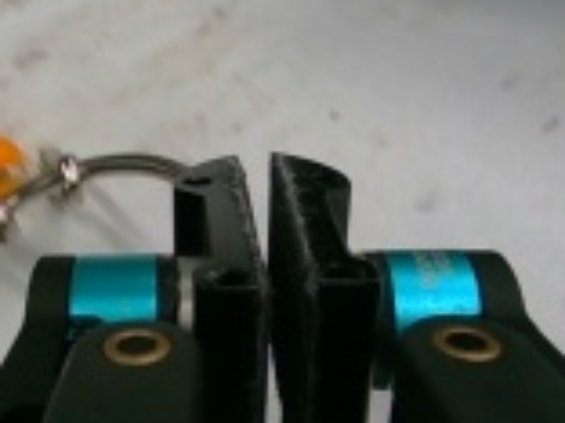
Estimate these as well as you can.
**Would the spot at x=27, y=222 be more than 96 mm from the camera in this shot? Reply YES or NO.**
YES.

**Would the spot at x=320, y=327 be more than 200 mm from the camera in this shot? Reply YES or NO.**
NO.

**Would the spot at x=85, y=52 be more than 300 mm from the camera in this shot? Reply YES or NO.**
NO.

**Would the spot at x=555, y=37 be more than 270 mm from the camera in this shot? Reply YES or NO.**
NO.

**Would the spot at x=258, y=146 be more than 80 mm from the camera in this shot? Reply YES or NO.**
YES.

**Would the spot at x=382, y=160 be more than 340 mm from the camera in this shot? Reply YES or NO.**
NO.

